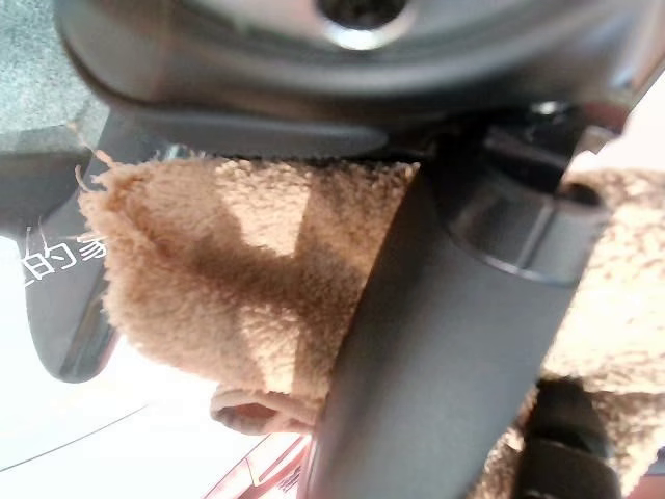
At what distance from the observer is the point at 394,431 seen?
0.202 feet

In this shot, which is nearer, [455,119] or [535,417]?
[455,119]

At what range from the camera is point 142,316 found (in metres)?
0.070

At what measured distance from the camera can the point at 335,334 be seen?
0.075 m

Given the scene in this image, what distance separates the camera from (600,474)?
0.221 ft

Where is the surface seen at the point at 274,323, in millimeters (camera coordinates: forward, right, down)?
(74, -17, 14)

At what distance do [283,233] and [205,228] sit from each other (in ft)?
0.058

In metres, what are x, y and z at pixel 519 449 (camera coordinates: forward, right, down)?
(0.077, 0.041, 0.045)

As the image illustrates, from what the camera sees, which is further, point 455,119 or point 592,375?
point 592,375

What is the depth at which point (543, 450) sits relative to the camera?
0.232 feet

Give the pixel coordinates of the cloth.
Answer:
(217, 281)

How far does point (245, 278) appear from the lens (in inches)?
2.90

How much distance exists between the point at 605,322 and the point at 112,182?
0.371 ft

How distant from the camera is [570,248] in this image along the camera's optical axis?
51mm

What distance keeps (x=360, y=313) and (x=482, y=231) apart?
0.095ft

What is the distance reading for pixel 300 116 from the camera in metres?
0.053

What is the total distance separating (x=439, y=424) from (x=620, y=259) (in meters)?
0.049

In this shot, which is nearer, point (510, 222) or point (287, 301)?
point (510, 222)
